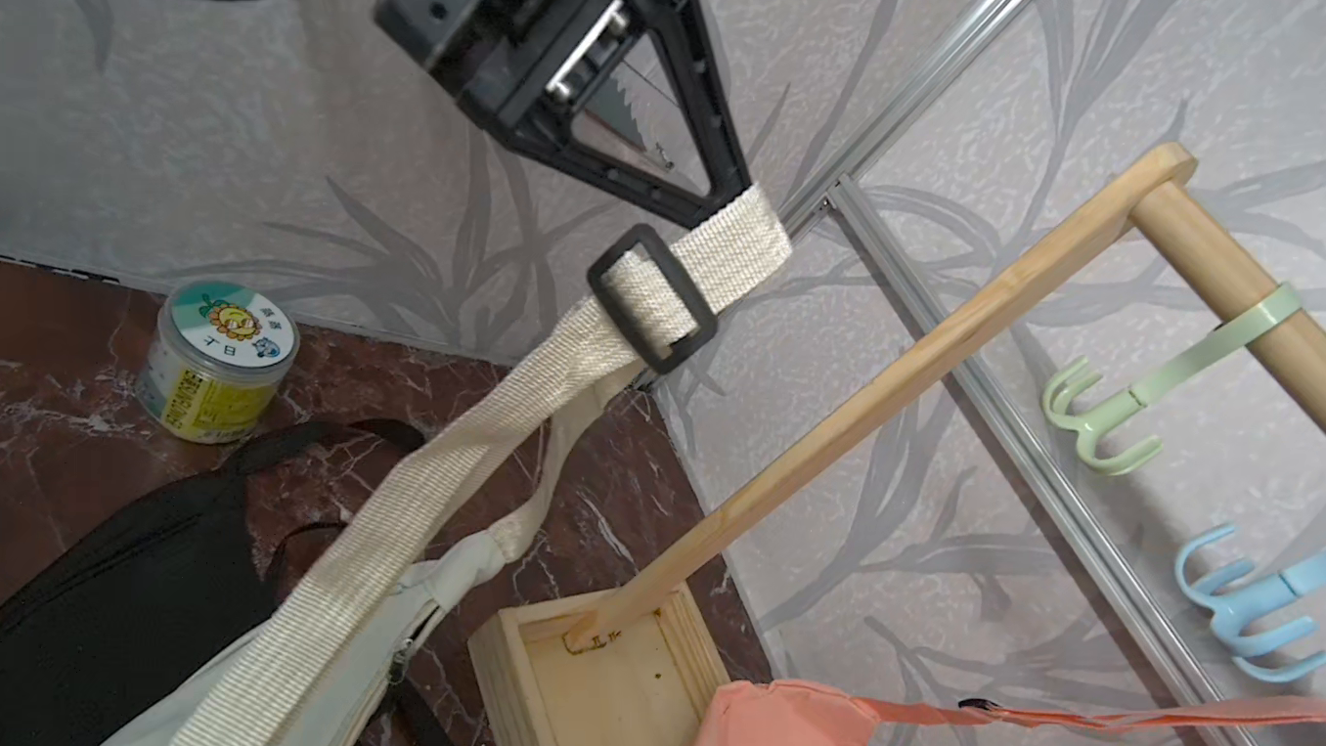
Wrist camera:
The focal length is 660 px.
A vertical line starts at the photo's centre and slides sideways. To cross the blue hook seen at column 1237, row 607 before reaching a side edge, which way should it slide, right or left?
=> right
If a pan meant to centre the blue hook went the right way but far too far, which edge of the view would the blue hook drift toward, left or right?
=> left
